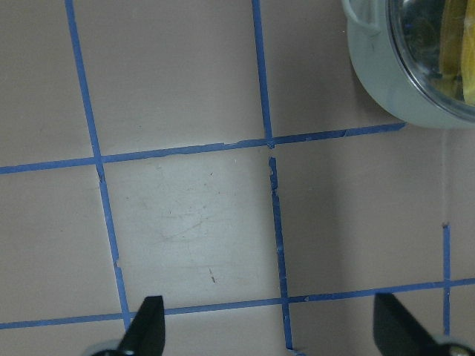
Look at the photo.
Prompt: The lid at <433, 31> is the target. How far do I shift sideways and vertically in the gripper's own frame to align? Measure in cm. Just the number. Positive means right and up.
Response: [+21.4, +20.4]

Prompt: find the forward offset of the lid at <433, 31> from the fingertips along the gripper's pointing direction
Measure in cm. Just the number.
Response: 26.1

